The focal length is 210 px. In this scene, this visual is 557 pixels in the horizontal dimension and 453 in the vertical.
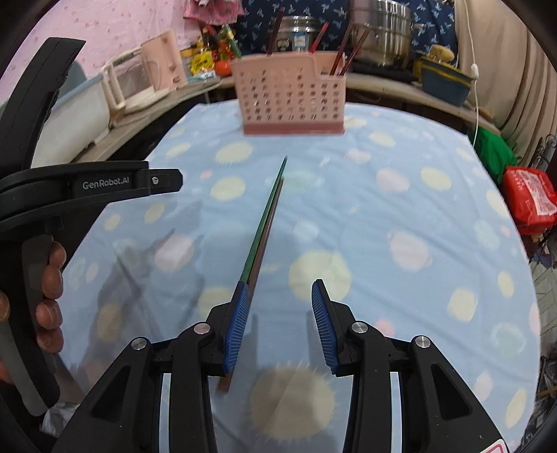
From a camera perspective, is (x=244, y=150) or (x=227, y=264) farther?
(x=244, y=150)

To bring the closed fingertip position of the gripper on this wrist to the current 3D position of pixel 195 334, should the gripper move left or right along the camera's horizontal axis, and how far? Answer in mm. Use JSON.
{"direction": "left", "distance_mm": 32}

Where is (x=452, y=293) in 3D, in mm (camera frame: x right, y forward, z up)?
(163, 150, -56)

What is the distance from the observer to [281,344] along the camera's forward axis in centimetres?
14.9

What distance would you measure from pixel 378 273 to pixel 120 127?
666mm

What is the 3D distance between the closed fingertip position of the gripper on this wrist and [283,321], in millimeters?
45

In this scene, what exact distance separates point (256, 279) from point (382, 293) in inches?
4.36

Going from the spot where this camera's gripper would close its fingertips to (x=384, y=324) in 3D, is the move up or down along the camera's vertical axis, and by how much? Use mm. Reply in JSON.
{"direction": "down", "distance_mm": 35}

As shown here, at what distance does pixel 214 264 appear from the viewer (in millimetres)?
200

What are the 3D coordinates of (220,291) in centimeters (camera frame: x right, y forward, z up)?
(-5.2, 18.2, -5.1)

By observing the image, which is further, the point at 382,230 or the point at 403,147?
the point at 403,147

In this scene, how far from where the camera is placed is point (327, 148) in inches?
12.19

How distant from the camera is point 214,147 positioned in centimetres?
34.9

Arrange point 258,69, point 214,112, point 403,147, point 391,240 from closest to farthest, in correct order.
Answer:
point 391,240 < point 258,69 < point 403,147 < point 214,112

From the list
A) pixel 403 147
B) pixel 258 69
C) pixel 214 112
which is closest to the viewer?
pixel 258 69

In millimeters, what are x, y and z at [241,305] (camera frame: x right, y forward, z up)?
(-18, 97, -33)

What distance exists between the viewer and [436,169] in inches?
10.35

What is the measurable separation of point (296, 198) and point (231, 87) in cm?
71.9

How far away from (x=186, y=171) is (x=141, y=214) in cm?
10.2

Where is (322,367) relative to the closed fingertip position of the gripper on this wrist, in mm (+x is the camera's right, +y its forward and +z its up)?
(30, 5, -61)

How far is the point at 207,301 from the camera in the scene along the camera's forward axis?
6.95 inches

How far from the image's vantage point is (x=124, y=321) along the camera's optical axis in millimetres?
165

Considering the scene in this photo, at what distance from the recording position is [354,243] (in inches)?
7.83

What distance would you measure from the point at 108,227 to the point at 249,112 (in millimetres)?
304

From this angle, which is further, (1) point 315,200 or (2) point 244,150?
(2) point 244,150

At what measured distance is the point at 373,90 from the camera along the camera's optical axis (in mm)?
512

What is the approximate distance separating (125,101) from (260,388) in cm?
78.3
